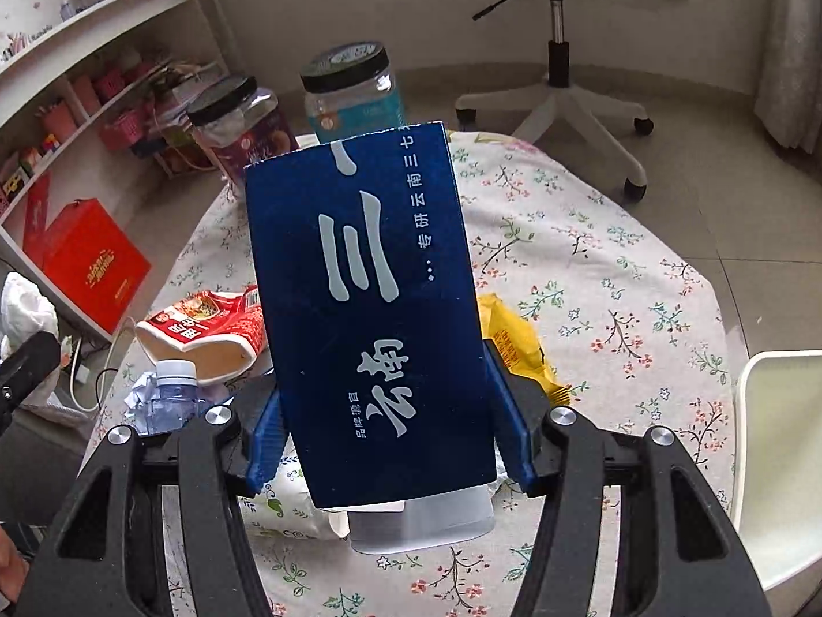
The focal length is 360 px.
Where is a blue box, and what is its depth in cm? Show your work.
Location: (356, 224)
Opposite edges: (268, 338), (475, 300)
Apparent size = √((475 - 268)² + (338 - 300)²) = 210 px
Actual size ≈ 5.4 cm
Depth = focal length · actual size / apparent size = 360 · 5.4 / 210 = 9.3 cm
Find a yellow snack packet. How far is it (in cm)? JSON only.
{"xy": [513, 336], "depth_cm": 23.2}
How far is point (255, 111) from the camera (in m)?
0.363
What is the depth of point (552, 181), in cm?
37.9
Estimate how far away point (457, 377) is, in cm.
9.0
